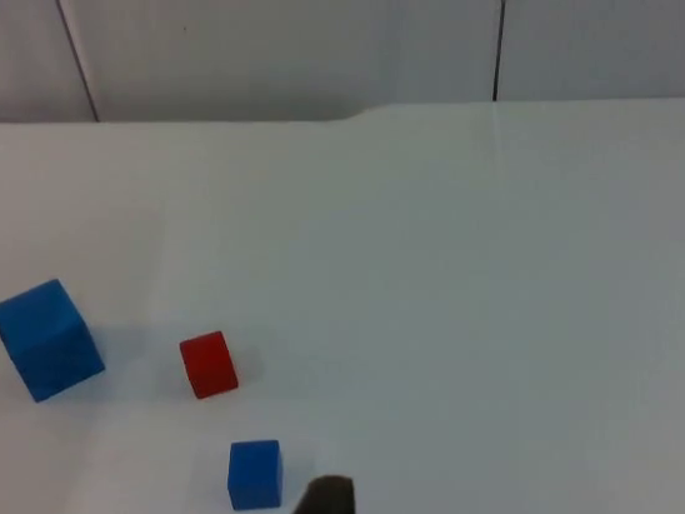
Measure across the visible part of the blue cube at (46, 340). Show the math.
True size ≈ 6.8 cm
Endpoints: (23, 293), (69, 385)
Apparent size = sqrt((69 - 23)^2 + (385 - 293)^2) = 103 px
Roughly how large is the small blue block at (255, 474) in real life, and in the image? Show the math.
True size ≈ 3.9 cm
Endpoints: (255, 442), (255, 508)
Apparent size = 508 - 442 = 66 px
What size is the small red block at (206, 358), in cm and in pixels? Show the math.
True size ≈ 3.9 cm
Endpoints: (200, 337), (217, 393)
Apparent size = sqrt((217 - 200)^2 + (393 - 337)^2) = 59 px
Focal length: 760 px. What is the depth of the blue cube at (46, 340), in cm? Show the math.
Distance = focal length * true size / apparent size = 760 * 6.8 / 103 = 50.2 cm
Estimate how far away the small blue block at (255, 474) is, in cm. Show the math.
Distance = focal length * true size / apparent size = 760 * 3.9 / 66 = 44.9 cm
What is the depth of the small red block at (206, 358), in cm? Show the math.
Distance = focal length * true size / apparent size = 760 * 3.9 / 59 = 50.2 cm
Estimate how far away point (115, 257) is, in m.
0.609
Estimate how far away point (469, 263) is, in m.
0.596
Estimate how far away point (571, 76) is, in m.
0.745
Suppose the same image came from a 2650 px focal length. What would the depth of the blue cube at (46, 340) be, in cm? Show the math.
Distance = focal length * true size / apparent size = 2650 * 6.8 / 103 = 175.0 cm
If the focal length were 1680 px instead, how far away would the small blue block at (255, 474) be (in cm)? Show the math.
Distance = focal length * true size / apparent size = 1680 * 3.9 / 66 = 99.3 cm
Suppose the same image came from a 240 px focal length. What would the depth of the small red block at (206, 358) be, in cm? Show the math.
Distance = focal length * true size / apparent size = 240 * 3.9 / 59 = 15.9 cm
